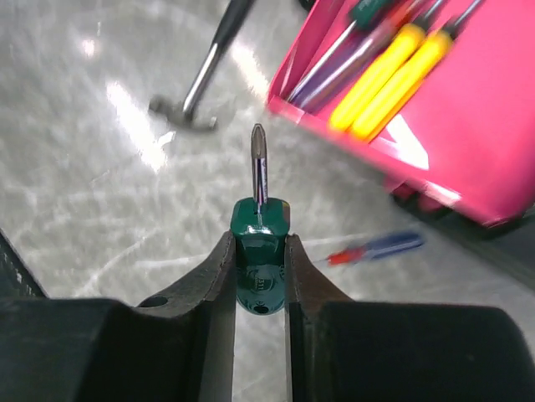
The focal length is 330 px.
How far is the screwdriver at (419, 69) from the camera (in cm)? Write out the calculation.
Real size: about 1.6 cm
Edge pixels: (409, 59), (426, 75)
Apparent size = sqrt((426 - 409)^2 + (75 - 59)^2) = 23 px
Distance = focal length * real size / apparent size = 330 * 1.6 / 23 = 23.0 cm
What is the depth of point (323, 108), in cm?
24.5
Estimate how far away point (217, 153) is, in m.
0.34
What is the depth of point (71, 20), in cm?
32.0
